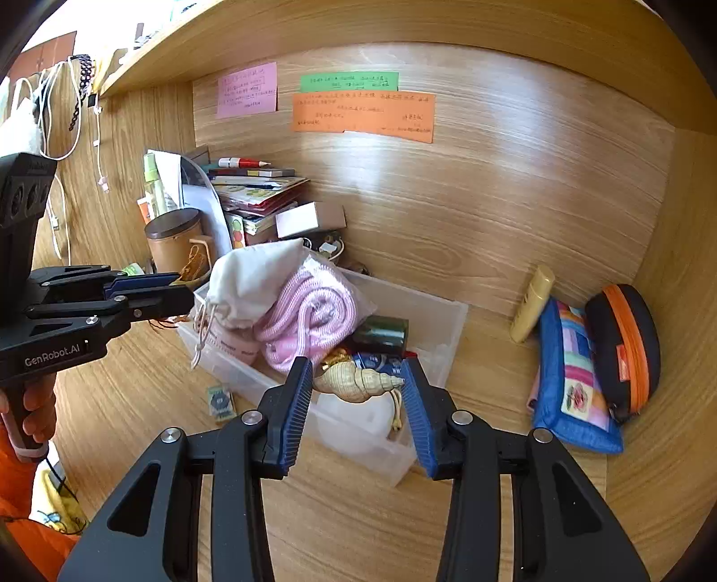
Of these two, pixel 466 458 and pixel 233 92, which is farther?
pixel 233 92

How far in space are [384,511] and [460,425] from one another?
161 mm

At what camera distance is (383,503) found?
0.175 m

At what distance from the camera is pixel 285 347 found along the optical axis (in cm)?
25.3

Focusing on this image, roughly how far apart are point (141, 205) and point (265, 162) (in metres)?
0.250

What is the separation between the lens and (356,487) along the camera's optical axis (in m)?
0.186

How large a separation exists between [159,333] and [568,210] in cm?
54.4

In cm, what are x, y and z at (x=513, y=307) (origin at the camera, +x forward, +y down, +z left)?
(34.7, 1.4, -22.5)

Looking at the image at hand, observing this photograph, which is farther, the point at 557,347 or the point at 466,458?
the point at 557,347

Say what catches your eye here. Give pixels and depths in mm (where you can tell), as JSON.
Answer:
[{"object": "black-orange case", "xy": [628, 349]}, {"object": "pink knitted roll", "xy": [309, 318], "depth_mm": 255}, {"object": "blue patchwork pouch", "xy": [574, 381], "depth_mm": 190}, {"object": "white drawstring bag", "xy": [251, 278], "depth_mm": 225}, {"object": "yellow tube", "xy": [533, 302], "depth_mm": 279}, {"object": "beige spiral seashell", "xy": [359, 381], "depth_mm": 115}]

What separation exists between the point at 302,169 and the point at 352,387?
0.367 meters

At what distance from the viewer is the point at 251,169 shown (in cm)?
37.1

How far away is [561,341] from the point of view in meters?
0.230

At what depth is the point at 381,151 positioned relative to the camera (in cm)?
32.4

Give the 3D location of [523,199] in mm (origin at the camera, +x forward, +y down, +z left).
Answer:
(271, -117, -201)

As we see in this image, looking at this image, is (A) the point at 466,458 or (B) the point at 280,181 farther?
(B) the point at 280,181

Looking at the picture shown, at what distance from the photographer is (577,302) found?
0.946 ft

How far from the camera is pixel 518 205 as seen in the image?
0.914ft
